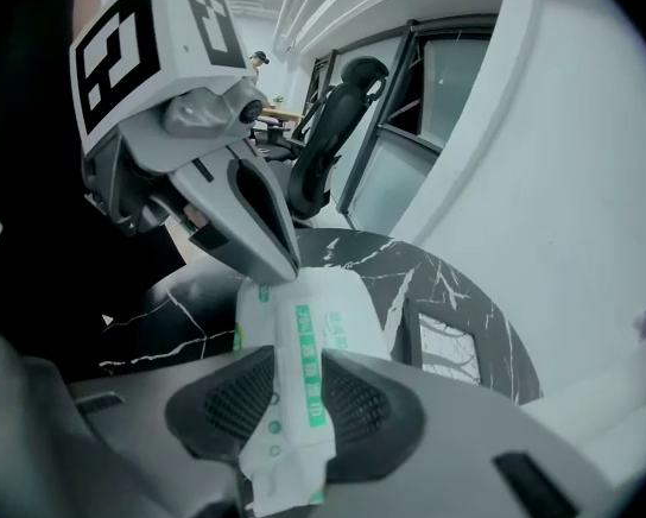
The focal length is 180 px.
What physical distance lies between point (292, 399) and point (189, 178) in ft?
0.42

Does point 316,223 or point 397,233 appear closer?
point 397,233

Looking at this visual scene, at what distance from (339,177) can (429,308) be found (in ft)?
5.87

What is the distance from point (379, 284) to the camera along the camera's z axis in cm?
25.9

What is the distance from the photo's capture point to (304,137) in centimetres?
165.4

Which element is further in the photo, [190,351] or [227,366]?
[190,351]

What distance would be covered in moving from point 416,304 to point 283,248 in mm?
211

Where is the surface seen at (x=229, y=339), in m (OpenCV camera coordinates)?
(-0.084, 0.074, 0.141)

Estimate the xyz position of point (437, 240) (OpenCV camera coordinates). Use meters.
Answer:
(0.402, -0.065, 0.579)

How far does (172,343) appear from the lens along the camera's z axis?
11.7 centimetres

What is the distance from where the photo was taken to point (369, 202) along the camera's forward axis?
1.40 m

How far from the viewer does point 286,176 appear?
1032 millimetres

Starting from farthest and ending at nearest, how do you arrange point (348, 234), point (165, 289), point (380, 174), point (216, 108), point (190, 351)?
point (380, 174) > point (348, 234) > point (165, 289) > point (190, 351) > point (216, 108)

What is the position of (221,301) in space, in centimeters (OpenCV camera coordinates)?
(-10.3, 4.3, 16.2)

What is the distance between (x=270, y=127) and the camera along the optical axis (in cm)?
141.7

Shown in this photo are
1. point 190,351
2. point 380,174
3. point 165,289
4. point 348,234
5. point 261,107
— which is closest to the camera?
point 261,107

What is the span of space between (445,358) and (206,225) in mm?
285

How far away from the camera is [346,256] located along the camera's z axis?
281 mm

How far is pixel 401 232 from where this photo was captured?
2.239 ft

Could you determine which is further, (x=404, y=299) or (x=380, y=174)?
(x=380, y=174)

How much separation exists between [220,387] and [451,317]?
1.102ft

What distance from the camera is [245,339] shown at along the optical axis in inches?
4.44

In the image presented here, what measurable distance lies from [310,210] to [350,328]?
89.8 centimetres
